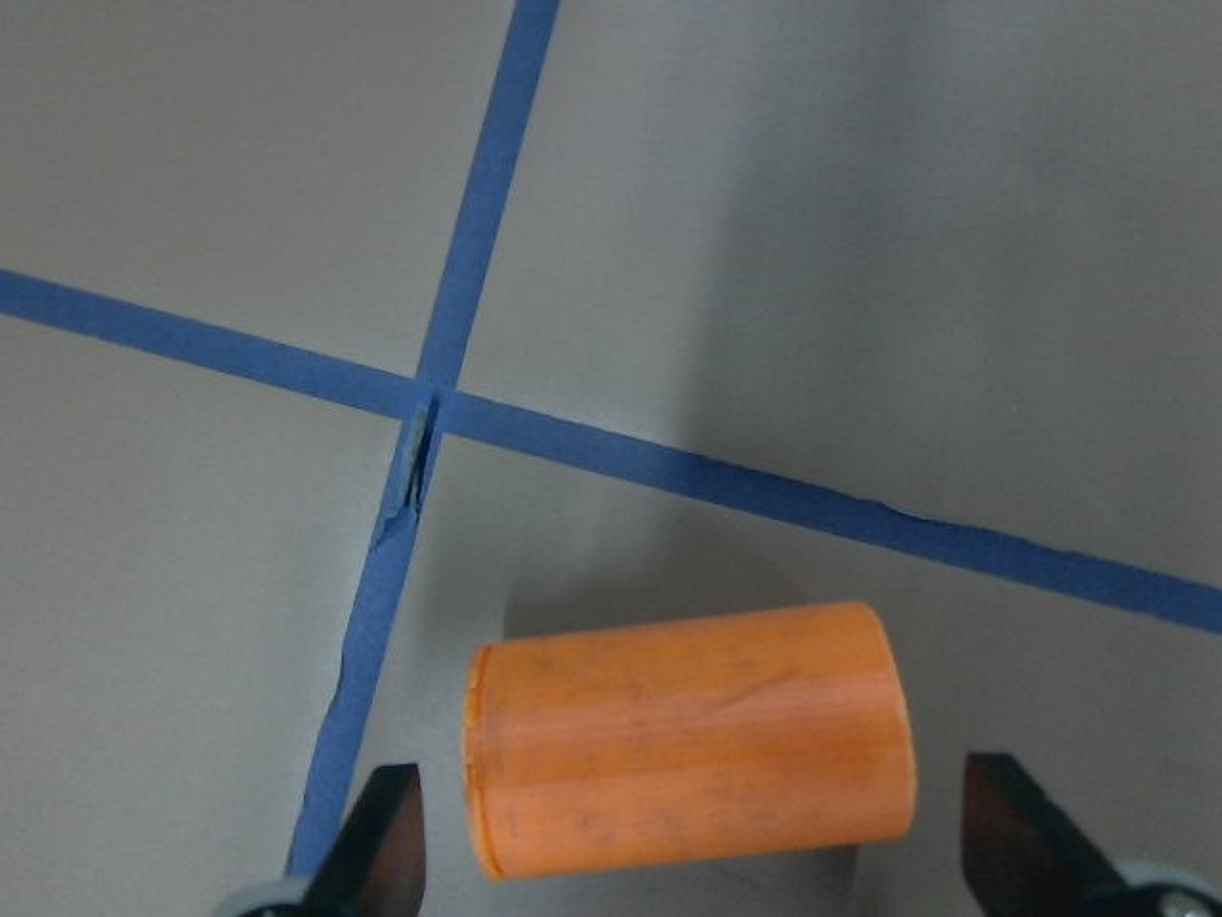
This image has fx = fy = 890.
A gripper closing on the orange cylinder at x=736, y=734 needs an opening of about 4.4 centimetres.
